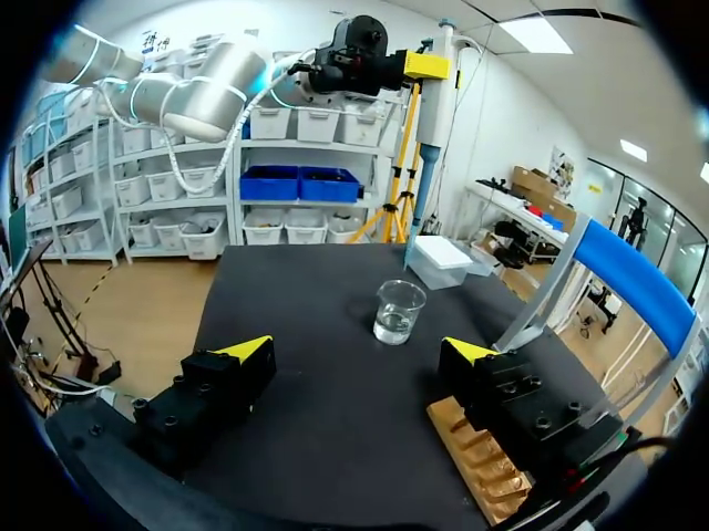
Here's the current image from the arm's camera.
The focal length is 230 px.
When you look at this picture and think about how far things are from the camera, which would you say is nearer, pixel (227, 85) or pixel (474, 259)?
pixel (227, 85)
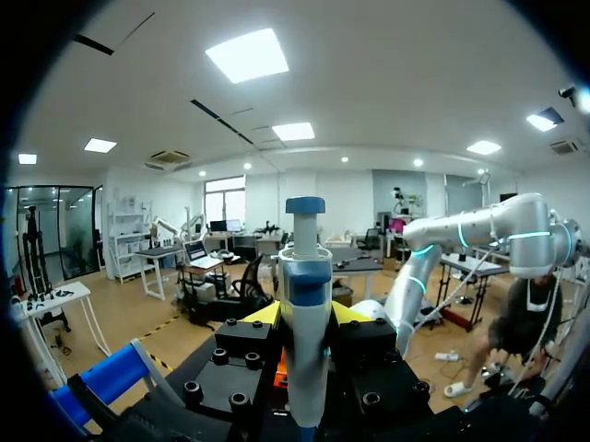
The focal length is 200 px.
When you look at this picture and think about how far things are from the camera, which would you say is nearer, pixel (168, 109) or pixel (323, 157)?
pixel (168, 109)
